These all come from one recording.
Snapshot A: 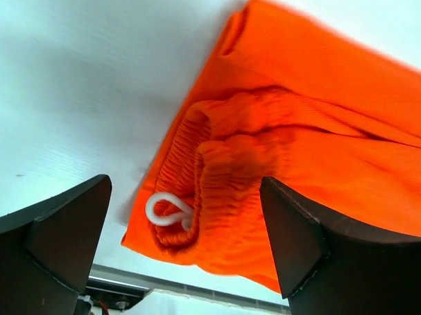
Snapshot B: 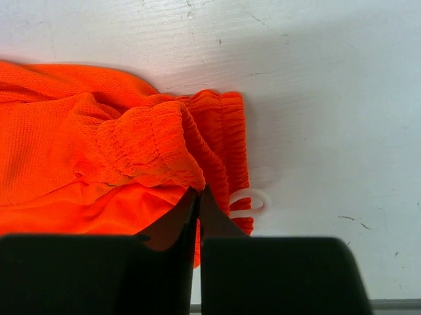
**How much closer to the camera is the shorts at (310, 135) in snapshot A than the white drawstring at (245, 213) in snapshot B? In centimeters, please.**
2.8cm

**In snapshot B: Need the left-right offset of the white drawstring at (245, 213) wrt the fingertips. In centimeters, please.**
right 3.4cm

